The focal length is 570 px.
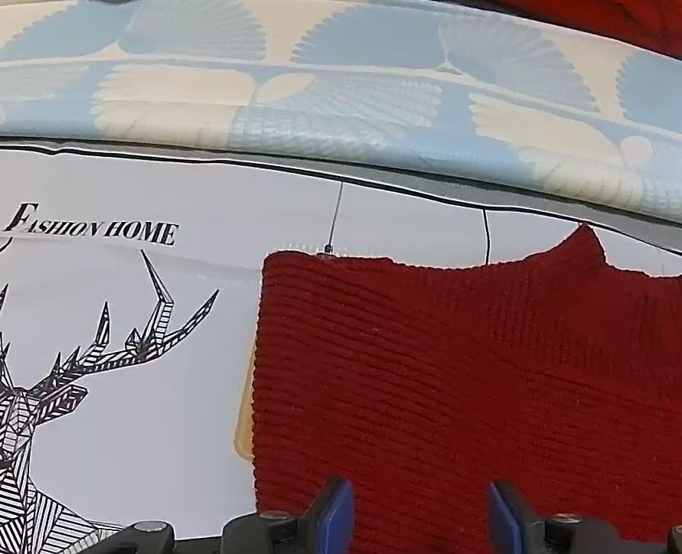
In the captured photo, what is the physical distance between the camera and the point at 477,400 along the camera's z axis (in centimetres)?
25.8

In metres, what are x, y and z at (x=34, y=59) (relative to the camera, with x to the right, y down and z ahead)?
(-0.288, -0.208, 0.446)

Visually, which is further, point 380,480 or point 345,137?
point 345,137

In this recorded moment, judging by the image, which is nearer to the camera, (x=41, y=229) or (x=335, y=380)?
(x=335, y=380)

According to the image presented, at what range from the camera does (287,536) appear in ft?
0.326

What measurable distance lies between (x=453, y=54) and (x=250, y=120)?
0.209m

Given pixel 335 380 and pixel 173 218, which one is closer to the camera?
pixel 335 380

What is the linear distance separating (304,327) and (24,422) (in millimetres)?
158

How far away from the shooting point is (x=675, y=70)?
524 mm

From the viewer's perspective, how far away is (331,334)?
0.879ft

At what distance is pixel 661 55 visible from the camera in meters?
0.535

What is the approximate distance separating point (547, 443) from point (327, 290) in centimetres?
13.1

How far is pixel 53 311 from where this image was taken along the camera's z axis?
0.300 meters

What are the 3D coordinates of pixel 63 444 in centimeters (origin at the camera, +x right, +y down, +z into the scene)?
(-14.3, 7.8, 25.6)

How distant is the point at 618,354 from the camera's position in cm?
30.0

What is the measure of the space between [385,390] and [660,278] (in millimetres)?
228

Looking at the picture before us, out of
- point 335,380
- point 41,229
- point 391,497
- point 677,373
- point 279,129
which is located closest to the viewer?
point 391,497

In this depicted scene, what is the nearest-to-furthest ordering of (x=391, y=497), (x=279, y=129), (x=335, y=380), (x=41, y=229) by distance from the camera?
(x=391, y=497)
(x=335, y=380)
(x=41, y=229)
(x=279, y=129)

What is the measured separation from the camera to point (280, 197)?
36.1 cm

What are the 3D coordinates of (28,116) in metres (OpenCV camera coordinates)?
(-0.247, -0.131, 0.387)

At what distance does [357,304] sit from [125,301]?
0.134 metres

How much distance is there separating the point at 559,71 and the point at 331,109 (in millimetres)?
235

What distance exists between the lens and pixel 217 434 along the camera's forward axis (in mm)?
267
